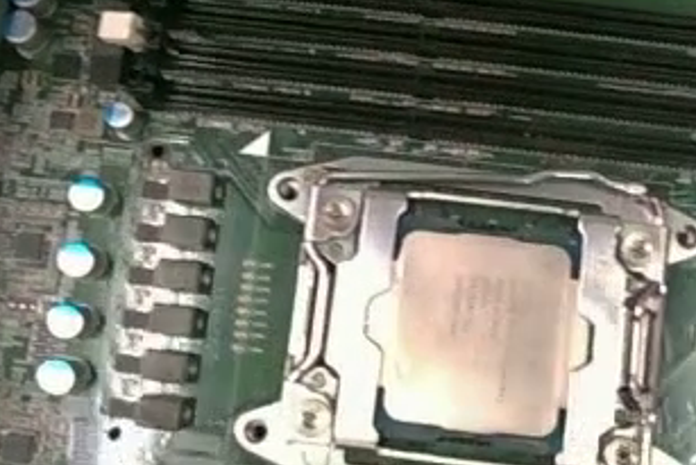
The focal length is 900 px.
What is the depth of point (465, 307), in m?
0.200
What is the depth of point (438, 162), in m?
0.212
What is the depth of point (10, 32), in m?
0.207
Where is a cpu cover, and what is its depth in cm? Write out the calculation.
Pixel: (336, 266)
Edges: (294, 324), (660, 351)
Span in the image = sqrt((660 - 294)**2 + (351 - 324)**2) = 367 px
True span ~ 8.2 cm
Depth = focal length * true span / span in the image = 900 * 8.2 / 367 = 20.1 cm
